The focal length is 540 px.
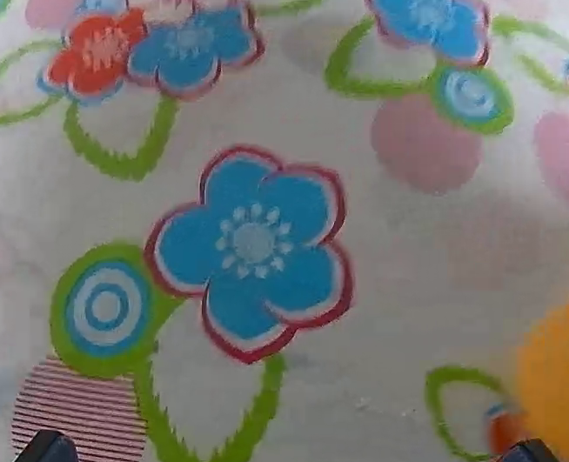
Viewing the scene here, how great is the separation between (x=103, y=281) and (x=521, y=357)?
0.576 feet

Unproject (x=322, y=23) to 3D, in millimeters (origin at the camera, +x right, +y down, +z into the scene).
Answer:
(21, -118, 287)

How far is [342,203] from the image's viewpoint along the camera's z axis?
23.5 cm

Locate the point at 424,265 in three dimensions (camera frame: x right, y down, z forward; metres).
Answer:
(0.059, 0.014, 0.222)

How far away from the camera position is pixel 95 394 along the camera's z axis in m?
0.195

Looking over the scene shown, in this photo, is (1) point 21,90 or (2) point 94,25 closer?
(1) point 21,90

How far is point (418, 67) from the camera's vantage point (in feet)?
0.894

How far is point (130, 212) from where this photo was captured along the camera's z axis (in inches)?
9.10

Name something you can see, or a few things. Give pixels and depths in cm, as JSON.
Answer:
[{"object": "tablecloth", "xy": [244, 112], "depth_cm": 25.7}]

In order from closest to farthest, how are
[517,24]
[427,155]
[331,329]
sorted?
1. [331,329]
2. [427,155]
3. [517,24]

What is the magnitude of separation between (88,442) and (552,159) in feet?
0.833

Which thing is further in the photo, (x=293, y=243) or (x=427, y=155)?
(x=427, y=155)

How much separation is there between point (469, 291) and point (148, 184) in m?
0.150

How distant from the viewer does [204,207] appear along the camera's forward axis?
233mm

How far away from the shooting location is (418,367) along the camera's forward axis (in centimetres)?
20.3

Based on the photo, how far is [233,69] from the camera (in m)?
0.270

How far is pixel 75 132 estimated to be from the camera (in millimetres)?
250

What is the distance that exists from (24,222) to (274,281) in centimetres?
12.0
